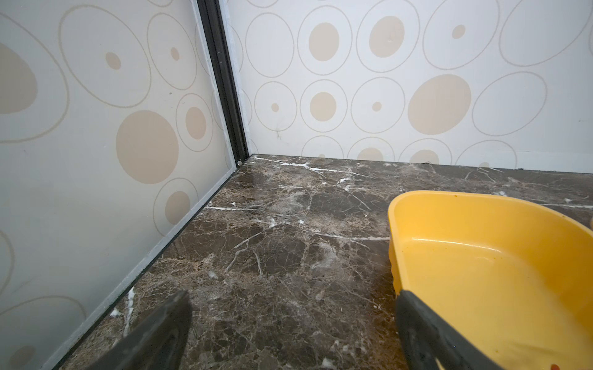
### Is the yellow tray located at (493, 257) inside 600 millimetres of the manipulator's finger tips?
Yes.

